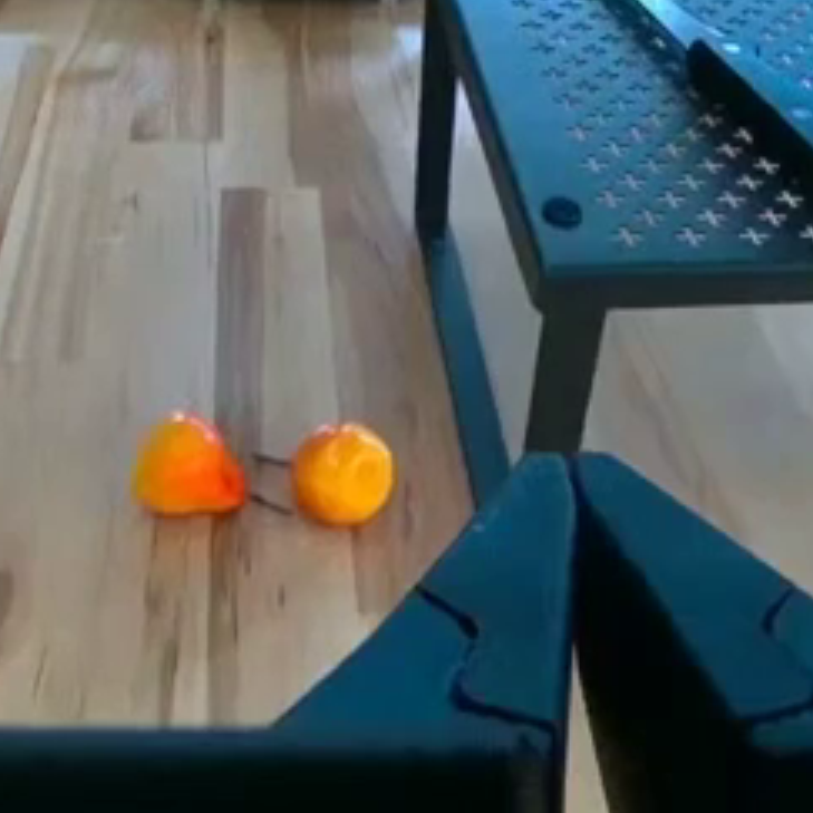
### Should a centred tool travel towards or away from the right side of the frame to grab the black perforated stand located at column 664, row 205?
towards

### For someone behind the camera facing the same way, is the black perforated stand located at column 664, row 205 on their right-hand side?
yes

